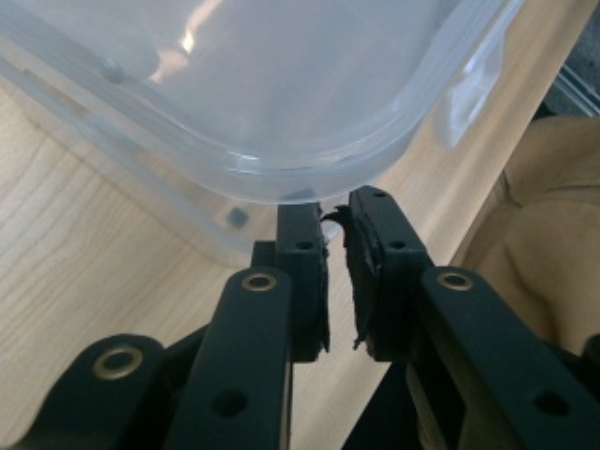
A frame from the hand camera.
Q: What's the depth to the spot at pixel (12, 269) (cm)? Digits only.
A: 21.0
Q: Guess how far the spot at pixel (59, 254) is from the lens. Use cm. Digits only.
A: 21.6
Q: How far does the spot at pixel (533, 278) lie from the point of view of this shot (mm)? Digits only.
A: 259
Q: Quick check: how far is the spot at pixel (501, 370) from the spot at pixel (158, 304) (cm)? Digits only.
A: 20.1
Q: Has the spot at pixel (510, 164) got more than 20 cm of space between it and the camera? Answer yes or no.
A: Yes.
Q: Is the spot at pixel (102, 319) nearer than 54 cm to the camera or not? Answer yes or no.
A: Yes.
